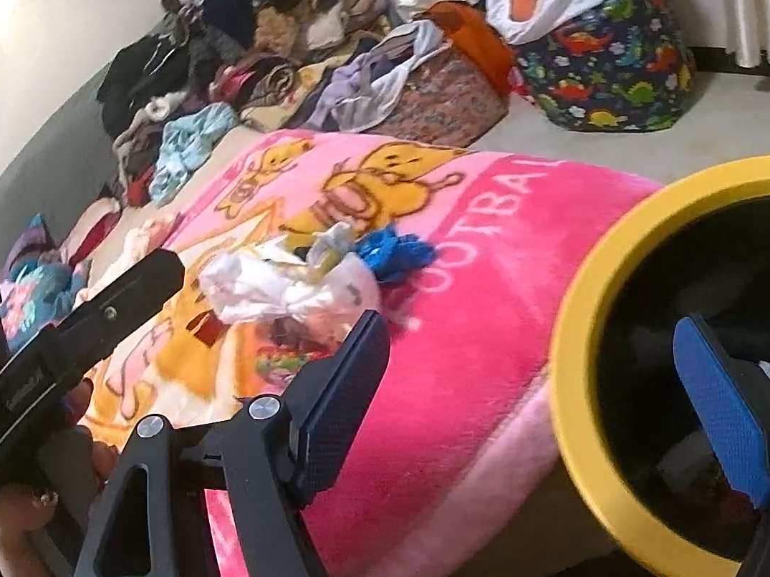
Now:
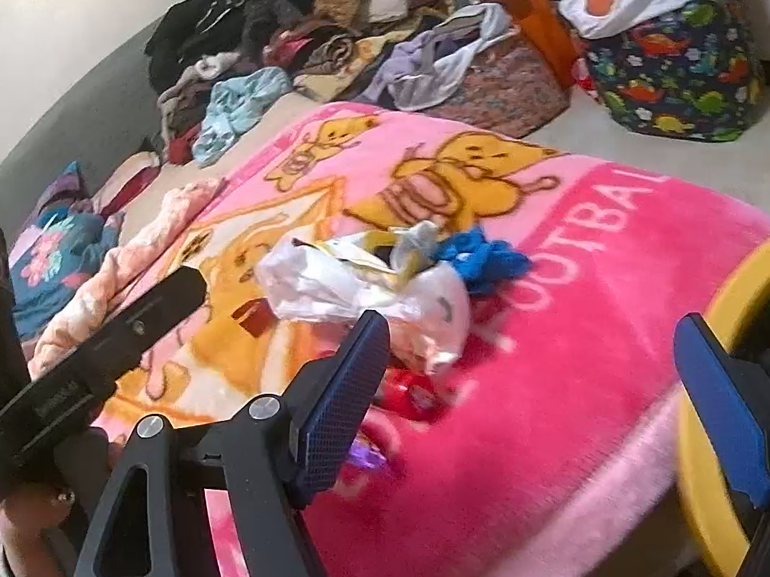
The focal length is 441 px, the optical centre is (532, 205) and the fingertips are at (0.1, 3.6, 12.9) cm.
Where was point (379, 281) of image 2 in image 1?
[299, 276]
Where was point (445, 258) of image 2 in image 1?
[358, 252]
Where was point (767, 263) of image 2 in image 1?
[642, 221]
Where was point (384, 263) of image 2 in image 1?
[301, 260]
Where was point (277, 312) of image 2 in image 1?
[222, 318]
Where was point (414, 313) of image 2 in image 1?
[327, 300]
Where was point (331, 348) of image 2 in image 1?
[268, 344]
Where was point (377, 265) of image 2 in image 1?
[295, 262]
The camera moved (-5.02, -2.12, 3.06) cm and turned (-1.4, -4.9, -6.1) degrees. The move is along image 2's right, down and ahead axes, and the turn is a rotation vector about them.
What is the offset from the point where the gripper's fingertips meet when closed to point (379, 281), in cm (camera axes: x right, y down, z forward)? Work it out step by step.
In image 1: (299, 276)
Lens distortion: noticeable, but triangulation still works here
Without the rotation = (299, 276) rotated by (1.4, 4.9, 6.1) degrees = (341, 240)
Disparity in y = 240 - 281 = -41 px
Pixels from centre = 240 - 205 = 35 px
Depth = (focal length · move down - pixels from centre · move ahead) / disparity = (441 · (-2.12) - 35 · 3.06) / (-41) = (-934.92 - 107.1) / (-41) = -1042.02 / (-41) = 25.4 cm
Right of the camera ≈ -9.3 cm
Down from the camera ≈ 4.6 cm
Offset = (right, down, depth) - fingertips = (-9.3, 4.6, 25.4) - (0.1, 3.6, 12.9) = (-9.4, 1.0, 12.5) cm
Would closing now pinch that exact spot? no
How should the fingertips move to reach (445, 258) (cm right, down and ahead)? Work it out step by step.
In image 1: (358, 252)
Lens distortion: too large to triangulate
Depth ≈ 32.9 cm
Right of the camera = (x - centre x) · depth / focal length = (445 - 532) · 32.9 / 441 = -6.5 cm
Down from the camera = (y - centre y) · depth / focal length = (258 - 205) · 32.9 / 441 = 4.0 cm
Offset = (right, down, depth) - fingertips = (-6.5, 4.0, 32.9) - (0.1, 3.6, 12.9) = (-6.6, 0.4, 20.0) cm
Would closing now pinch that exact spot? no
